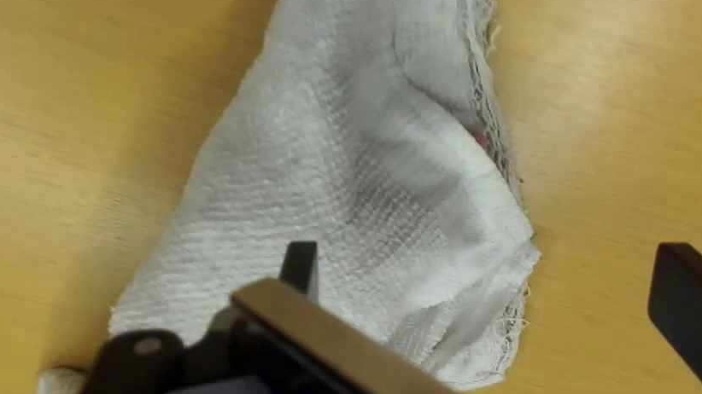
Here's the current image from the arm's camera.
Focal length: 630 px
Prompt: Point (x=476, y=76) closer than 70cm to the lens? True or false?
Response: true

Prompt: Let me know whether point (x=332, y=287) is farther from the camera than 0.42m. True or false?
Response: false

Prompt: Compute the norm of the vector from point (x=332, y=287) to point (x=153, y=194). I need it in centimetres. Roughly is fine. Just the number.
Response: 14

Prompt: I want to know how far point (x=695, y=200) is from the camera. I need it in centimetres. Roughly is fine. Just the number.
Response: 37

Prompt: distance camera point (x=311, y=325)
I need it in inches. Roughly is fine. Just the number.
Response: 4

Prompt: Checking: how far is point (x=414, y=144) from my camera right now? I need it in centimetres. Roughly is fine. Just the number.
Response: 30

